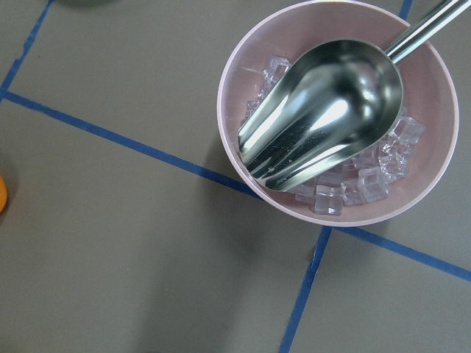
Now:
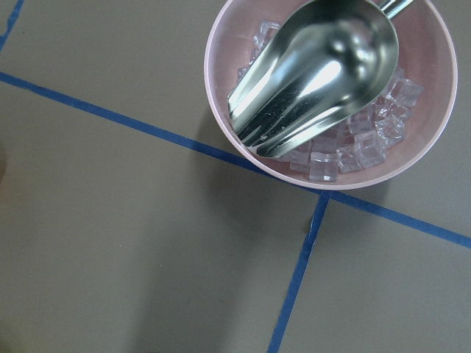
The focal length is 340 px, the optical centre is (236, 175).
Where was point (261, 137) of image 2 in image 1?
[269, 170]
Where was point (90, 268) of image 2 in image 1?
[95, 291]
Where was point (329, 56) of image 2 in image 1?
[337, 95]
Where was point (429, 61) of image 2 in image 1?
[431, 102]
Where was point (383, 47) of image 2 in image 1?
[388, 88]
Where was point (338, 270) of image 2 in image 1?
[340, 299]
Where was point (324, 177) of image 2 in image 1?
[329, 210]
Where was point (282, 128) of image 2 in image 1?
[290, 161]
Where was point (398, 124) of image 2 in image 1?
[401, 161]
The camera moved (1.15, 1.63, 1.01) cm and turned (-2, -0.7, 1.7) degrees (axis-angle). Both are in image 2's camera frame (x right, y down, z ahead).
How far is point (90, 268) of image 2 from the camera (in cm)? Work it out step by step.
Match in image 1: (95, 291)
Lens distortion: small
With the camera's turn undone = (95, 291) rotated by (2, 0.7, -1.7) degrees = (105, 281)
Parallax in x = 105 − 90 = 15 px
Pixels from centre = 105 − 236 = -131 px
Depth = (focal length × move right − pixels from centre × move ahead) ÷ parallax = (340 × 1.15 − (-131) × 1.01) ÷ 15 = (391 − (-132.31)) ÷ 15 = 523.31 ÷ 15 = 34.9 cm
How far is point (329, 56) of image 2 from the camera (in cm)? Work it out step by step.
Match in image 1: (337, 95)
Lens distortion: small
With the camera's turn undone = (337, 95) rotated by (2, 0.7, -1.7) degrees = (340, 79)
Parallax in y = 79 − 56 = 23 px
Pixels from centre = 79 − 175 = -96 px
Depth = (focal length × move down − pixels from centre × move ahead) ÷ parallax = (340 × 1.63 − (-96) × 1.01) ÷ 23 = (554.2 − (-96.96)) ÷ 23 = 651.16 ÷ 23 = 28.3 cm
